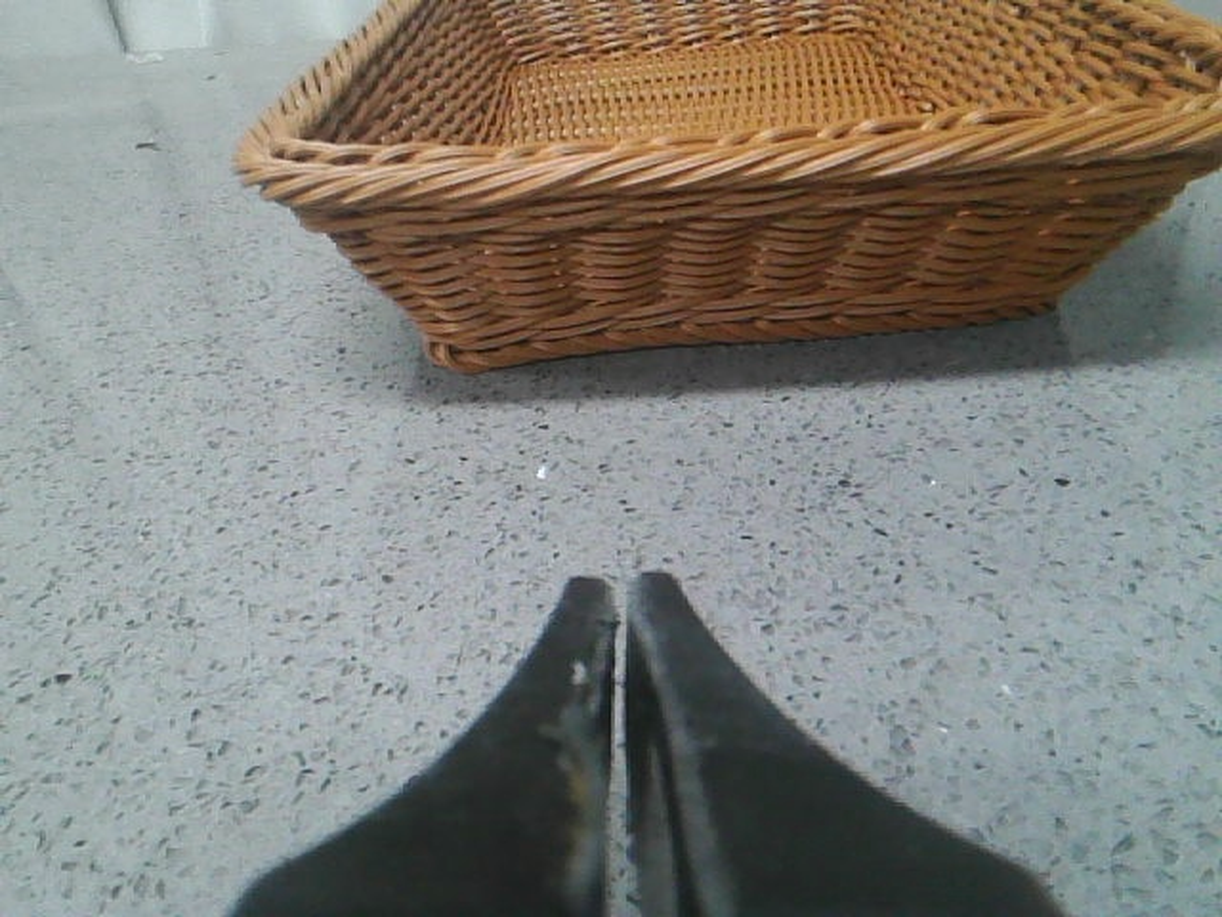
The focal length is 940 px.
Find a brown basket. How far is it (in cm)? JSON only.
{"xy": [566, 176], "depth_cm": 19.7}
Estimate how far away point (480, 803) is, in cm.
6.2
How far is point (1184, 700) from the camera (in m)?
0.157
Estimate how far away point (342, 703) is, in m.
0.171
